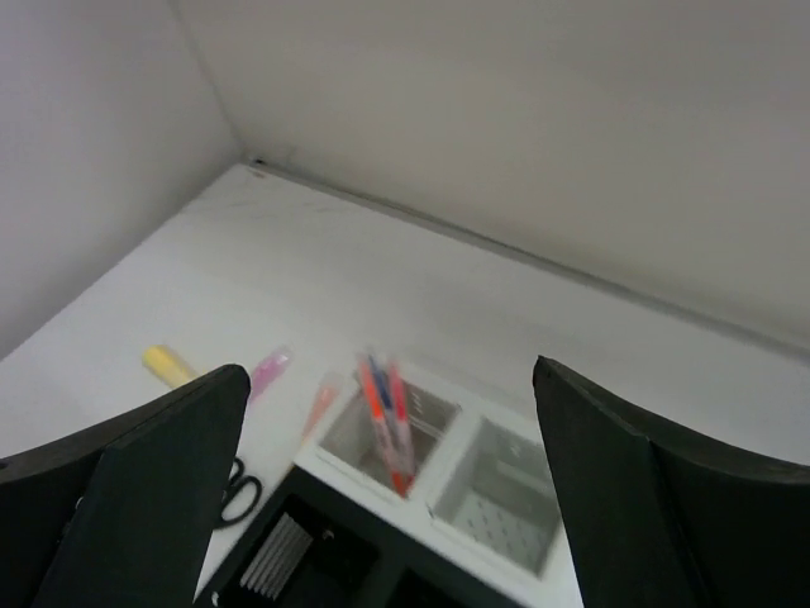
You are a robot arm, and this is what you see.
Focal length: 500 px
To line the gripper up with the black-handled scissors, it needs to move 14.5 centimetres left.
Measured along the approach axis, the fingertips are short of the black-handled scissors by 9.5 centimetres.
